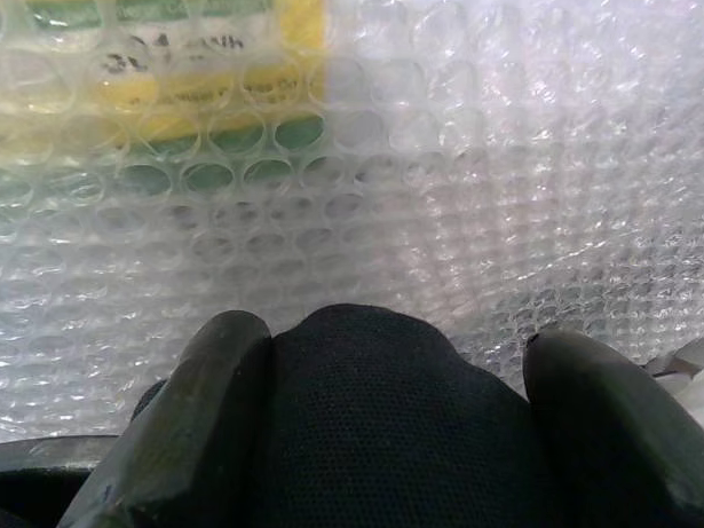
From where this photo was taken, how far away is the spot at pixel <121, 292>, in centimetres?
11.0 cm

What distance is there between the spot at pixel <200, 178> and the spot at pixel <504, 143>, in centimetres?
6.6 cm

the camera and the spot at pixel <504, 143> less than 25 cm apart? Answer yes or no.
Yes

